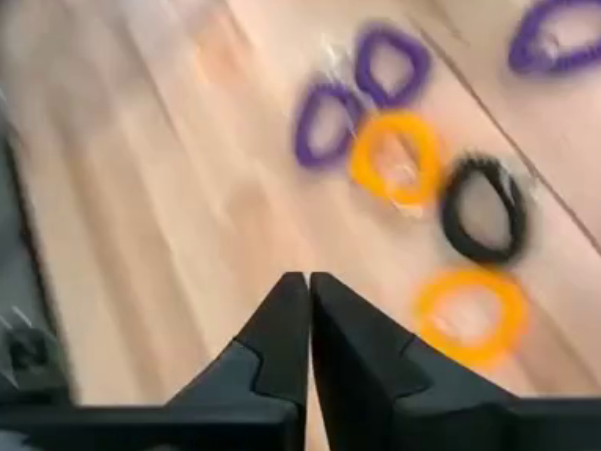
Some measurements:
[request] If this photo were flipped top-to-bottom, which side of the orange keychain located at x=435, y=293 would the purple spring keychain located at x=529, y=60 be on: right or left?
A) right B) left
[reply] A
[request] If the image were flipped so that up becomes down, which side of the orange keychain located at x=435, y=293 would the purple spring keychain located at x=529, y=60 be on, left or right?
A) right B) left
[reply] A
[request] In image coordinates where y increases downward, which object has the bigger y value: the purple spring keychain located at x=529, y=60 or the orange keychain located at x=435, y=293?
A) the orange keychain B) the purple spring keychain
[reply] A
